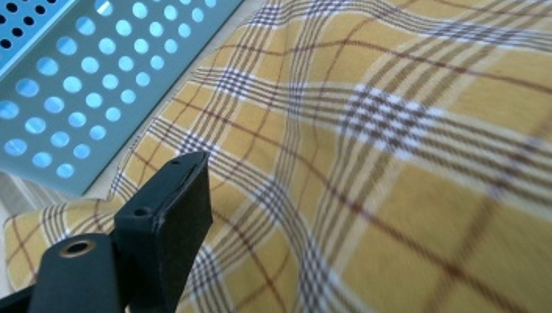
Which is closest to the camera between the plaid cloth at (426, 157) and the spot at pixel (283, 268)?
plaid cloth at (426, 157)
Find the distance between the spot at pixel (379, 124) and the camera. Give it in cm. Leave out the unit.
6.0
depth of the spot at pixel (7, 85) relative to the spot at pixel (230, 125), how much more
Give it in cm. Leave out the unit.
4.1
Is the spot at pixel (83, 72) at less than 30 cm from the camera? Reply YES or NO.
YES
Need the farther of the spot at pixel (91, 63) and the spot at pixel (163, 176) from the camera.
spot at pixel (91, 63)
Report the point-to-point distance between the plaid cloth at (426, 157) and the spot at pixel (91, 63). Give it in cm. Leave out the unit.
20.6
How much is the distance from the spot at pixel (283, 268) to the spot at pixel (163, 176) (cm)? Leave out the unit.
3.9
